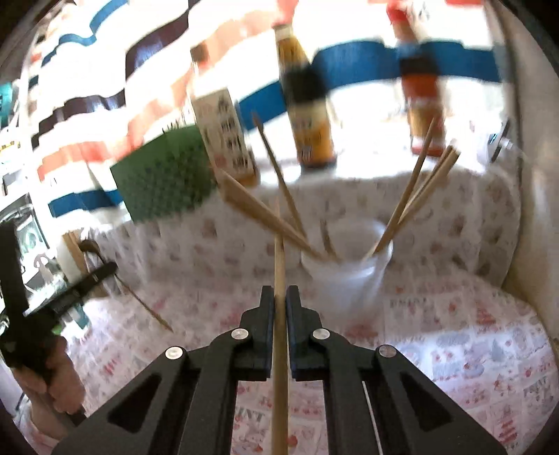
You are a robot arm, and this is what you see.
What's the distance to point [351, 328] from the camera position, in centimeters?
23.0 cm
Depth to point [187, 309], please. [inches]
12.9 in
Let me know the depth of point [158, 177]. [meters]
0.289 m
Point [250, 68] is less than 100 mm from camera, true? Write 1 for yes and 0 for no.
0
